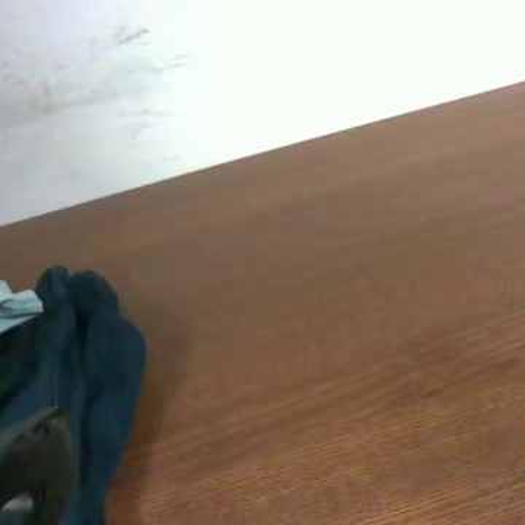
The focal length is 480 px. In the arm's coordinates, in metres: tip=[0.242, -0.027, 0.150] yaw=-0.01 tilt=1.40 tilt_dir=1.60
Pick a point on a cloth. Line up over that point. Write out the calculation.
Cloth: at (64, 363)
Spot straight below the gripper: below the image
Gap right in the image ≈ -0.173 m
Gap up in the image ≈ 0.141 m
Image right, in the arm's axes = (cos(yaw), sin(yaw)) = (cos(-0.01), sin(-0.01)) = (1.000, -0.010)
Image up, in the arm's axes = (-sin(yaw), cos(yaw)) = (0.010, 1.000)
Move = gap right × image right + gap up × image up = -0.173 × (1.000, -0.010) + 0.141 × (0.010, 1.000) = (-0.172, 0.143) m
New position = tip + move = (0.242, -0.027) + (-0.172, 0.143) = (0.070, 0.116) m
Length of the move = √((-0.172)² + 0.143²) = 0.224 m
Lined up already (within 0.02 m)? 0.224 ≥ 0.02, so no
